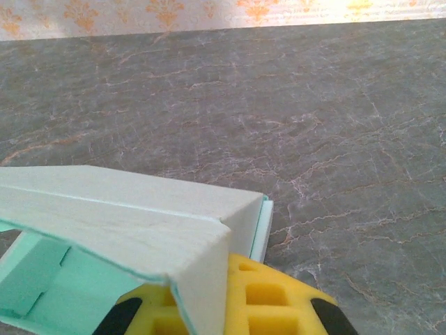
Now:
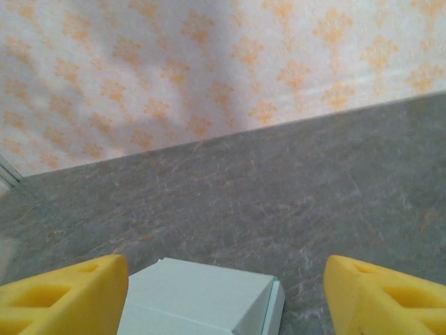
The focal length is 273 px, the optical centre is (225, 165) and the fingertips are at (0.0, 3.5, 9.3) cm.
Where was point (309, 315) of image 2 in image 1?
[299, 272]
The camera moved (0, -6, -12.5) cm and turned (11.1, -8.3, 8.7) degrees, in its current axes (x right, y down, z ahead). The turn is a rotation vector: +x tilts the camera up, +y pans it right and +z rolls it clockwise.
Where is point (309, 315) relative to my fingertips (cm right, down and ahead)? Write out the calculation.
In image 1: (299, 272)
Lens distortion: small
Without the rotation = (299, 272) rotated by (-11.1, 8.3, -8.7) degrees = (377, 329)
Disparity in x = 377 - 309 = 68 px
Pixels from centre = 377 - 225 = 152 px
Depth = (focal length × move right - pixels from centre × move ahead) / disparity = (273 × 0 - 152 × (-12.5)) / 68 = (0 - (-1900)) / 68 = 1900 / 68 = 27.9 cm
Right of the camera ≈ 8.7 cm
Down from the camera ≈ 15.5 cm
Offset = (right, down, depth) - fingertips = (8.7, 15.5, 27.9) - (0.0, 3.5, 9.3) = (8.7, 12.0, 18.6) cm
Would the fingertips close on that exact spot? no
